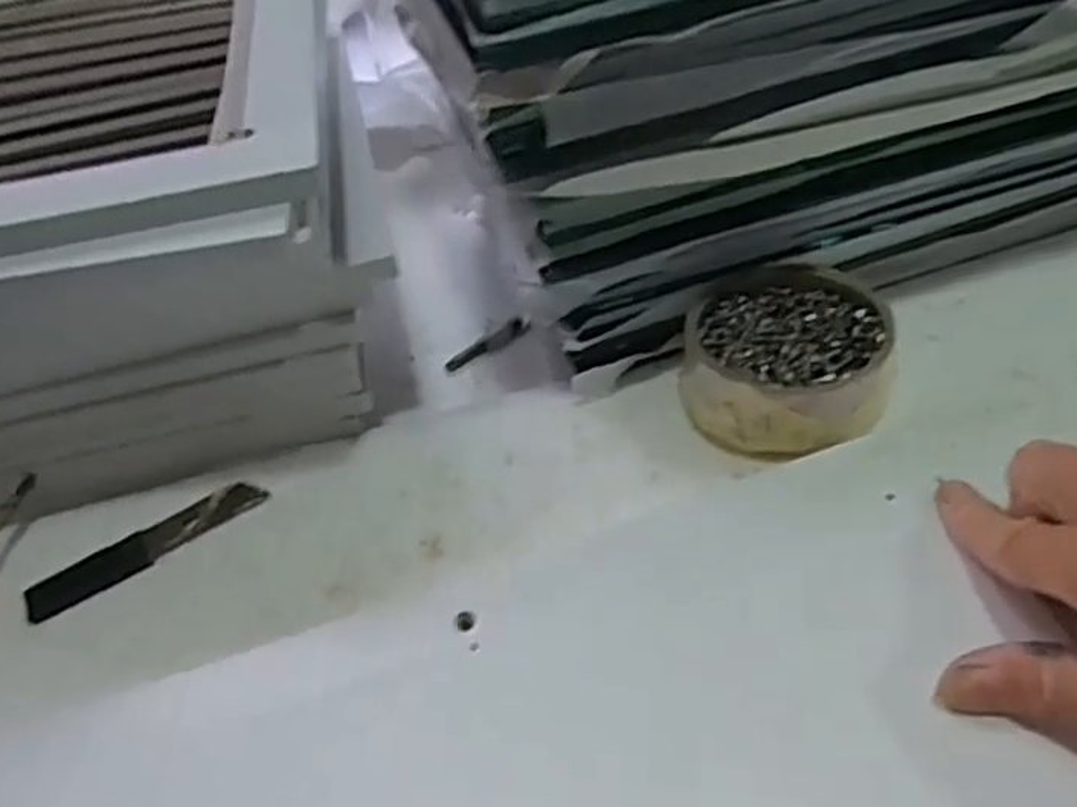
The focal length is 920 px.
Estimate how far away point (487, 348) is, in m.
0.474
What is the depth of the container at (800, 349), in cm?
39.6
